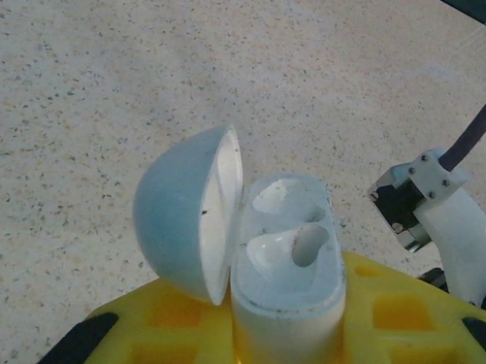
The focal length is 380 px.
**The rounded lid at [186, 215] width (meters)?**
0.021 meters

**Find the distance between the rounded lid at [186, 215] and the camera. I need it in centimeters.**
5.9 centimeters

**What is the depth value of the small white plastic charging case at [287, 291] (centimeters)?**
6.1 centimeters

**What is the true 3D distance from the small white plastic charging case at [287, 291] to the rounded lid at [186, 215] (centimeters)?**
2.1 centimeters

